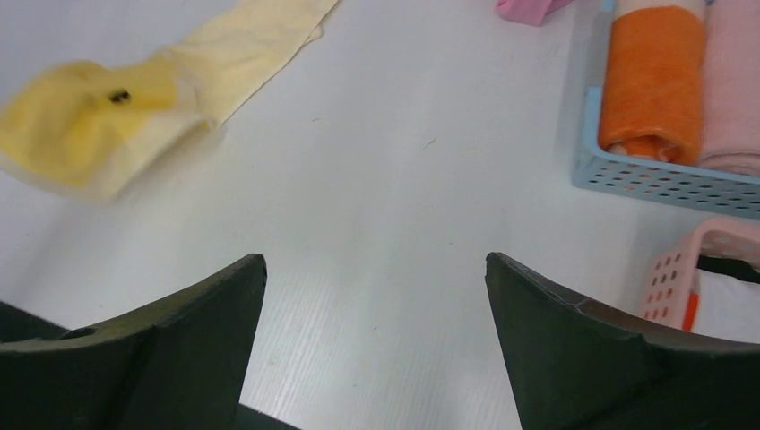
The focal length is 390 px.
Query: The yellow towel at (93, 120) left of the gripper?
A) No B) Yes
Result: B
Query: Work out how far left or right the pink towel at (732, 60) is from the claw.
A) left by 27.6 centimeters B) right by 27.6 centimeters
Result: B
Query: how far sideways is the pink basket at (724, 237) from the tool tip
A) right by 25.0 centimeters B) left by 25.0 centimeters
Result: A
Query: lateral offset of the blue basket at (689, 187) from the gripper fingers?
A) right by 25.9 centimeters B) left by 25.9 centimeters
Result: A
